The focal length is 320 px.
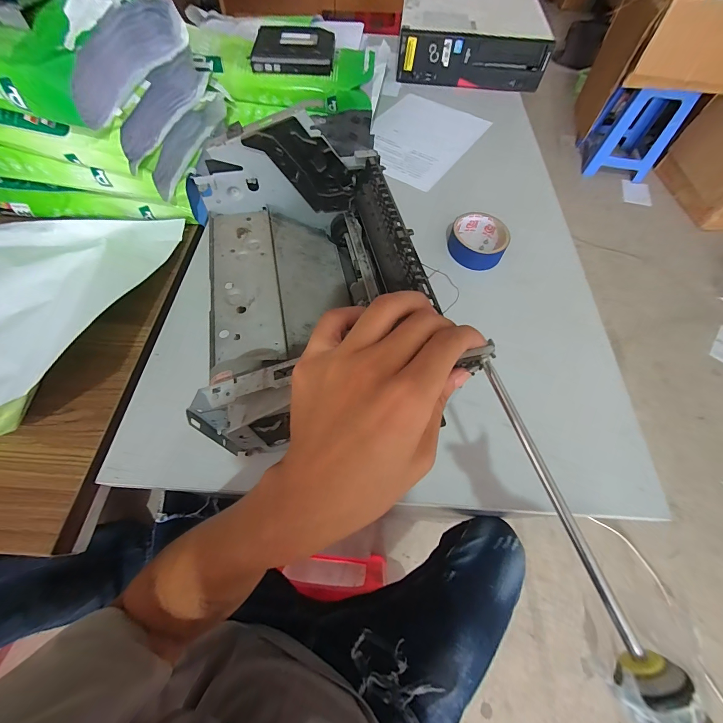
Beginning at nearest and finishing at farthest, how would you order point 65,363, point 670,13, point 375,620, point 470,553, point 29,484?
point 29,484 < point 65,363 < point 375,620 < point 470,553 < point 670,13

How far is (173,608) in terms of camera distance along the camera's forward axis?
9.10 inches

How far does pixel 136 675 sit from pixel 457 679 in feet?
1.324

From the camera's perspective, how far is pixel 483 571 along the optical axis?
51.2 cm

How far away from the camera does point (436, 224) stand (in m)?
0.536

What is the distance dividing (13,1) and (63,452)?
1.521 ft

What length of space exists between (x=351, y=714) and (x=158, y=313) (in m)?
0.540

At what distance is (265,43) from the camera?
0.563 m

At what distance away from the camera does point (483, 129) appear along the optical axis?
0.667 metres

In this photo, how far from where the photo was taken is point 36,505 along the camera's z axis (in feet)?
1.033

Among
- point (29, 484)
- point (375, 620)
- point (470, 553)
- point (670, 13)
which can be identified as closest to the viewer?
point (29, 484)

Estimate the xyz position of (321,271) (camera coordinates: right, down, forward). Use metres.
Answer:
(-0.051, -0.116, 0.407)

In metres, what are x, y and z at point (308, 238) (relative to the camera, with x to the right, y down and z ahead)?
(-0.072, -0.166, 0.429)

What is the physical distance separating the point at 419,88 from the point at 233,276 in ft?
2.461

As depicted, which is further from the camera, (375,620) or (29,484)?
(375,620)

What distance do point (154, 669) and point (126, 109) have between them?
0.569 metres

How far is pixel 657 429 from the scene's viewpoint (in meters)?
1.198

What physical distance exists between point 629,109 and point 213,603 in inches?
108.85

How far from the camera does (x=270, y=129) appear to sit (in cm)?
33.0

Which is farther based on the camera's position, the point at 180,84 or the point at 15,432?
the point at 180,84

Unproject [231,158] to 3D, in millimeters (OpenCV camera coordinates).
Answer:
(-143, -224, 350)

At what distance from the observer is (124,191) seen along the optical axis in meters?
0.454

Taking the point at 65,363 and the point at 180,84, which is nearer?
the point at 65,363
